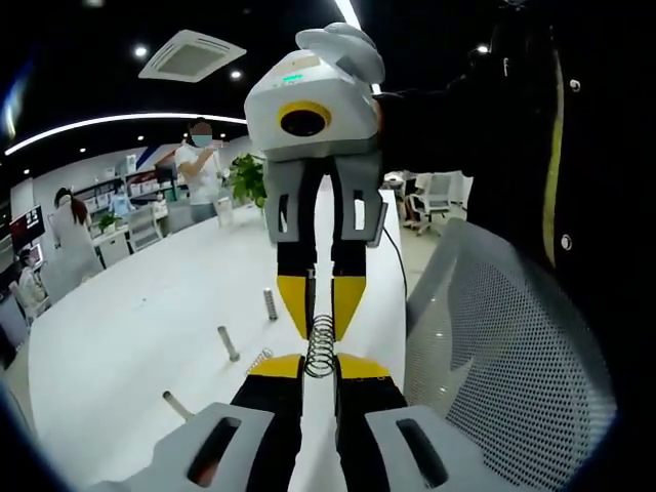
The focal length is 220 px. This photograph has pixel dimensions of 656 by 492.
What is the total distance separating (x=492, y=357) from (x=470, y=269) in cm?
12.2

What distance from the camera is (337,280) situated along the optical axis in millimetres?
134

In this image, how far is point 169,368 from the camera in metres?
0.232

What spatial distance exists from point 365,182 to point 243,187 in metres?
0.821

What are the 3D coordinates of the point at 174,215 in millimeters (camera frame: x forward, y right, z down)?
(2401, -2001, -519)

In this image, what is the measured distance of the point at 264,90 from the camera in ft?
0.257

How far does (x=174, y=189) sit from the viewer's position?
344.0 cm

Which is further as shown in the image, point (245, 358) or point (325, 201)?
point (325, 201)

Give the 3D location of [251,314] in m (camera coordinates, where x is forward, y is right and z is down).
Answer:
(0.364, -0.128, 0.107)

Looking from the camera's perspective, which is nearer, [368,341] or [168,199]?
[368,341]

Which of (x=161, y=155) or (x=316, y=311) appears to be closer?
(x=316, y=311)

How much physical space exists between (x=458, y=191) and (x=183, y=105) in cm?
649.0

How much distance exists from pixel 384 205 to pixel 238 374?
264 millimetres

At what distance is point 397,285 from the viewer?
414 millimetres

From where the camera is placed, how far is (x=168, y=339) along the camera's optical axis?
29.0 cm

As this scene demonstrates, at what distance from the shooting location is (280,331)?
0.320 metres

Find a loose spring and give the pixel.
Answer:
[258, 360]

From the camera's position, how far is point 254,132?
0.105 meters
